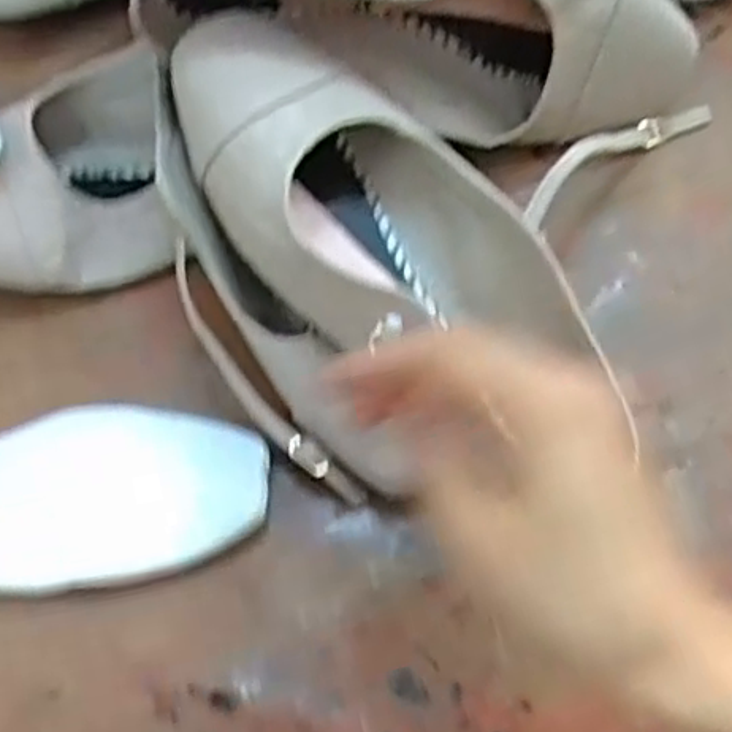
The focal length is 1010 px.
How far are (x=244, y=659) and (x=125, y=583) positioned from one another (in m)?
0.059

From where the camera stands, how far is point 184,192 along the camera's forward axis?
16.71 inches

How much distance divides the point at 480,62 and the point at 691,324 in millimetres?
160

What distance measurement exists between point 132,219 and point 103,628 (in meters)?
0.184

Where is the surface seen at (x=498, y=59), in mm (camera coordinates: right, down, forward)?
(63, -146, 492)

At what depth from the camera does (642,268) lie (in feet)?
1.557

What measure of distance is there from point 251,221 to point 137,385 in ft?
0.333

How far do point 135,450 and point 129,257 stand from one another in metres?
0.094

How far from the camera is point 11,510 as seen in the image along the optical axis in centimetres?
41.9

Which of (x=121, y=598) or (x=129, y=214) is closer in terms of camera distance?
(x=121, y=598)

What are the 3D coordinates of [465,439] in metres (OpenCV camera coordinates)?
(0.028, 0.021, 0.282)

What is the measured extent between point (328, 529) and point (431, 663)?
0.227ft

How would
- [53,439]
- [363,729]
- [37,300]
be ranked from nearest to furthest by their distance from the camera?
[363,729] < [53,439] < [37,300]

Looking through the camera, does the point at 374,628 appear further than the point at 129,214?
No

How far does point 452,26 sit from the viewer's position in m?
0.482

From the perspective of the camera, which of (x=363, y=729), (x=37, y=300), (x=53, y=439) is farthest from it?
(x=37, y=300)

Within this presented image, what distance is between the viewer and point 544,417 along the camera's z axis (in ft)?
0.879

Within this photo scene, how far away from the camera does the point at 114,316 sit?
47.8 cm

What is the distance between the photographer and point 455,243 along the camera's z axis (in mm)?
434

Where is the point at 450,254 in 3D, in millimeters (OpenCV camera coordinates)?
(36, -48, 437)

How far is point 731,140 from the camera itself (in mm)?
504

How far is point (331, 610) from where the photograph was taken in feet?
1.354

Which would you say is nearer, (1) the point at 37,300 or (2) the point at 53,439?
(2) the point at 53,439
